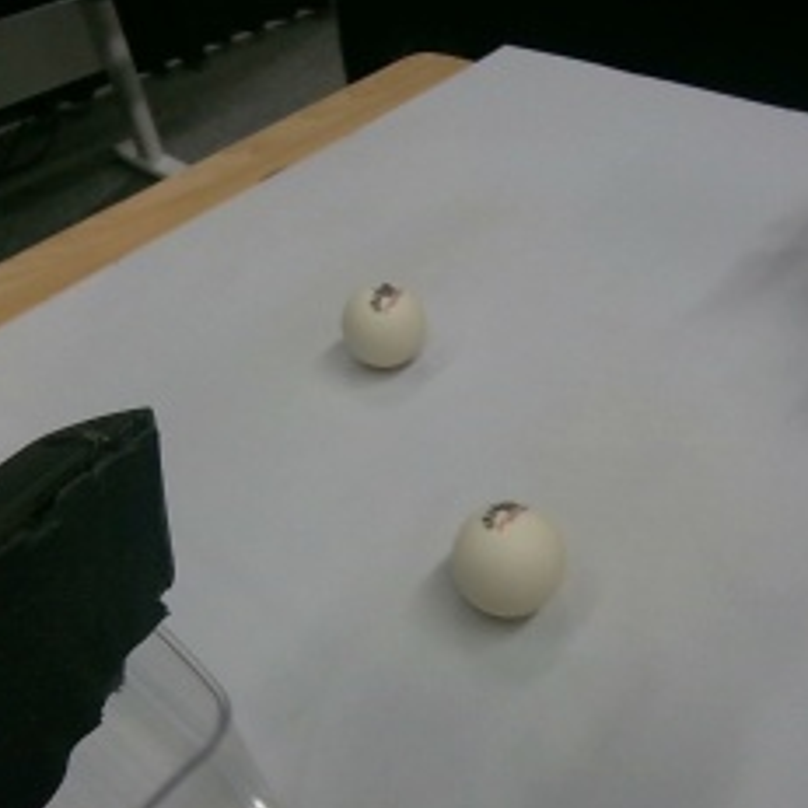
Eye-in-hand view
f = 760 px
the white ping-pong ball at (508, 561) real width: 3.9 centimeters
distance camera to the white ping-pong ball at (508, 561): 25.4 centimeters
